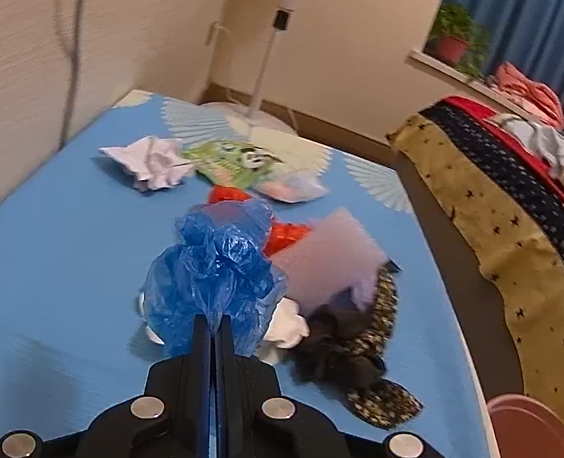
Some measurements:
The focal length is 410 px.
depth at the blue table at (1, 323): 8.9 in.
depth at the crumpled blue plastic bag at (214, 277): 5.2 in.
depth at the spot at (537, 308): 21.9 in.
depth at the spot at (324, 21): 57.6 in.
